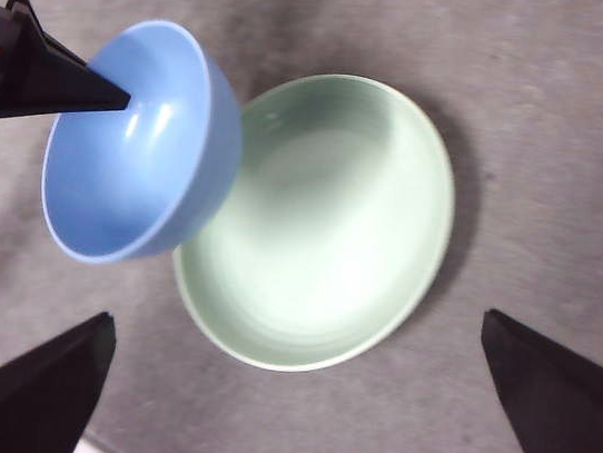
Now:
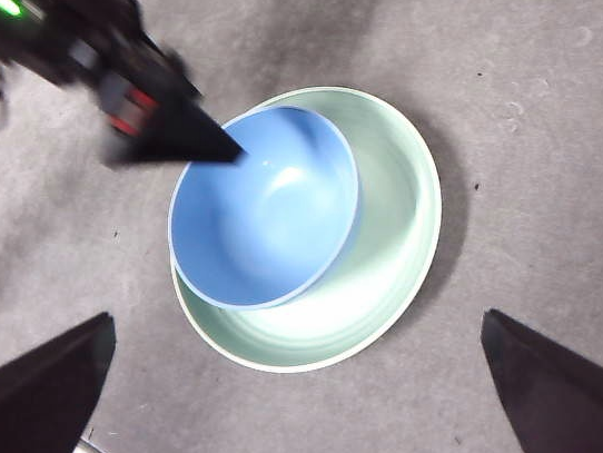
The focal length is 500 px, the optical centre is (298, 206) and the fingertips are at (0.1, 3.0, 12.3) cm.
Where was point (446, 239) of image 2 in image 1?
[456, 232]
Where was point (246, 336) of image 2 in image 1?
[251, 333]
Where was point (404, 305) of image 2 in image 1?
[412, 302]
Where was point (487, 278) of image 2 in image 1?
[500, 273]
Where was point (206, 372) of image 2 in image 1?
[211, 369]
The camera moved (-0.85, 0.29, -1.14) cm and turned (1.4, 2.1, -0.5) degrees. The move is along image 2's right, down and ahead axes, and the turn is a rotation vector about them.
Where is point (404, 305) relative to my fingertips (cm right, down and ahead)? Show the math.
In image 1: (412, 302)
Lens distortion: small
Corrected for the turn = (412, 302) rotated by (-1.4, -2.1, 0.5) degrees = (393, 315)
Parallax in x = 393 - 404 = -11 px
Pixels from centre = 393 - 298 = 95 px
Depth = (focal length × move right - pixels from centre × move ahead) / parallax = (500 × (-0.85) - 95 × (-1.14)) / (-11) = (-425 - (-108.3)) / (-11) = -316.7 / (-11) = 28.8 cm
Right of the camera = (x - centre x) × depth / focal length = (404 - 298) × 28.8 / 500 = 6.1 cm
Down from the camera = (y - centre y) × depth / focal length = (305 - 206) × 28.8 / 500 = 5.7 cm
Offset = (right, down, depth) - fingertips = (6.1, 5.7, 28.8) - (0.1, 3.0, 12.3) = (6.0, 2.7, 16.5) cm
Would the fingertips close on that exact spot? no
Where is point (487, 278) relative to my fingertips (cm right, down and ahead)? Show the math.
In image 1: (500, 273)
Lens distortion: small
Corrected for the turn = (500, 273) rotated by (-1.4, -2.1, 0.5) degrees = (479, 286)
Parallax in x = 479 - 487 = -8 px, too small to triangulate
Depth ≈ 29.8 cm
Right of the camera = (x - centre x) × depth / focal length = (487 - 298) × 29.8 / 500 = 11.3 cm
Down from the camera = (y - centre y) × depth / focal length = (278 - 206) × 29.8 / 500 = 4.3 cm
Offset = (right, down, depth) - fingertips = (11.3, 4.3, 29.8) - (0.1, 3.0, 12.3) = (11.2, 1.3, 17.5) cm
Would the fingertips close on that exact spot? no
